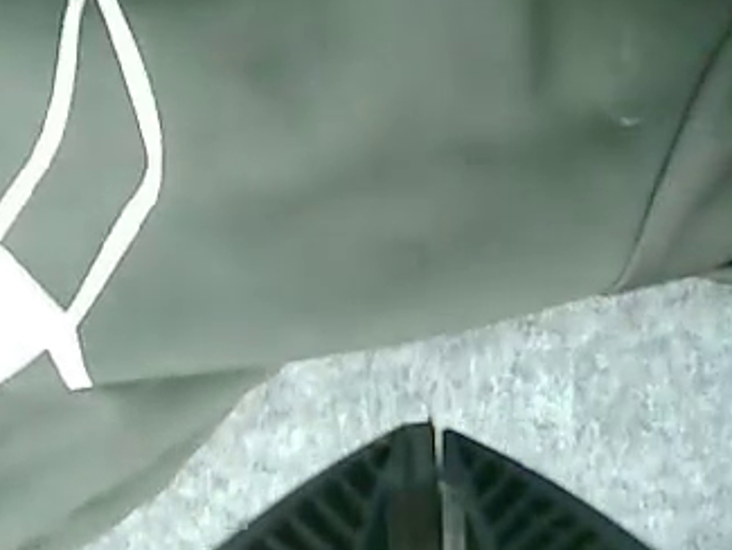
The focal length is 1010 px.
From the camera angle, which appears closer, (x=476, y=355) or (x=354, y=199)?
(x=354, y=199)

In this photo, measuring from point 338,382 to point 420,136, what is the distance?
7.2 centimetres

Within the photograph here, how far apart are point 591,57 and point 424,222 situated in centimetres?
4.3

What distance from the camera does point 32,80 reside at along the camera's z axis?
17.5 centimetres

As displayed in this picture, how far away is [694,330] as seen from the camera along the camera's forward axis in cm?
21.4

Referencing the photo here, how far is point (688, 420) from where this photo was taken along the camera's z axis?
0.723ft

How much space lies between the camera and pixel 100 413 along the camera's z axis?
21.7cm

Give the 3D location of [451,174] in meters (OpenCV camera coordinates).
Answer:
(0.016, -0.018, 0.184)

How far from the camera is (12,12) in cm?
17.3

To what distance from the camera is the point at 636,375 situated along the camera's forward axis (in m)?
0.22

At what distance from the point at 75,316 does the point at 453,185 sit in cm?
7.3

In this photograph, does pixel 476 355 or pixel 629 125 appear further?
pixel 476 355

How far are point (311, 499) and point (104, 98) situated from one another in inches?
3.53

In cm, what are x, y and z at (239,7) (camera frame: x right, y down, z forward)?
(-2.1, -4.5, 17.6)

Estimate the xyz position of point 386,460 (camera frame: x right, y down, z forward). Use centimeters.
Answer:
(0.3, 2.3, 12.6)

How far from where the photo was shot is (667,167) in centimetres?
18.5

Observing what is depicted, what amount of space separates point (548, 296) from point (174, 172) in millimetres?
72

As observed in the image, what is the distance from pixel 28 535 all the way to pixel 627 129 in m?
0.15

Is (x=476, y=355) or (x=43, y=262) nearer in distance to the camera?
(x=43, y=262)

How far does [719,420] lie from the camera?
21.9 cm

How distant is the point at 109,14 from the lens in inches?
6.84
